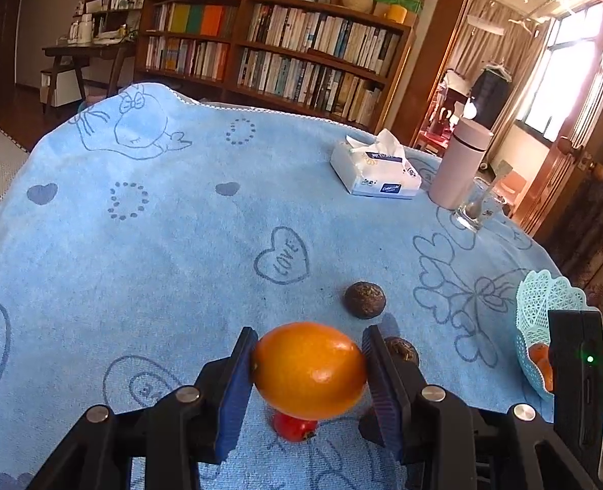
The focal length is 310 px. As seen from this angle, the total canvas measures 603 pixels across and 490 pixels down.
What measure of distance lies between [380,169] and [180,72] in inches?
66.81

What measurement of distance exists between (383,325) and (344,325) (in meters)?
0.040

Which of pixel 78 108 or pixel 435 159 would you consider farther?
pixel 78 108

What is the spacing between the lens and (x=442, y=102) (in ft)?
8.873

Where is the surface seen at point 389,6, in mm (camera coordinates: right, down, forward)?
(365, -1024, 1011)

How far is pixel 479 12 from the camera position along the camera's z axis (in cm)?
320.0

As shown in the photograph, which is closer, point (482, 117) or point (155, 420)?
point (155, 420)

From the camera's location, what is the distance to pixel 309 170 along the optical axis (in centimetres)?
46.7

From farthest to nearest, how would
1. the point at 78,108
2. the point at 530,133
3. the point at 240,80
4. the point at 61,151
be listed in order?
the point at 530,133 > the point at 78,108 > the point at 240,80 > the point at 61,151

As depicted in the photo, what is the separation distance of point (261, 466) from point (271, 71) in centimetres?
160.9

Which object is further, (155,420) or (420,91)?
(420,91)

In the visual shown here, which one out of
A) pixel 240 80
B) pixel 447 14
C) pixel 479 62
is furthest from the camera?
pixel 479 62

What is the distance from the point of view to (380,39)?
1.129 m

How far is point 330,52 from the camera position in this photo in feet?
4.090

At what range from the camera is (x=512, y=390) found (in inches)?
9.89

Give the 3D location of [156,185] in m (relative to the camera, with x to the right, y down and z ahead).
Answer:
(-0.174, -0.073, 0.344)

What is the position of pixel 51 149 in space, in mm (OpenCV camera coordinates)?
(-296, -116, 270)

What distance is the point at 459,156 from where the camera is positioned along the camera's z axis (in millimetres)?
456

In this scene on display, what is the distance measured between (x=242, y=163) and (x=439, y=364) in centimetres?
35.8

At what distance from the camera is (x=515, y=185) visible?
8.244 feet

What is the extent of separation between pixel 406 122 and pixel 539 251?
3.730 ft

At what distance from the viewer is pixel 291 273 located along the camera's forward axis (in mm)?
308

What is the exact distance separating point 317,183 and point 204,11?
1.661 meters
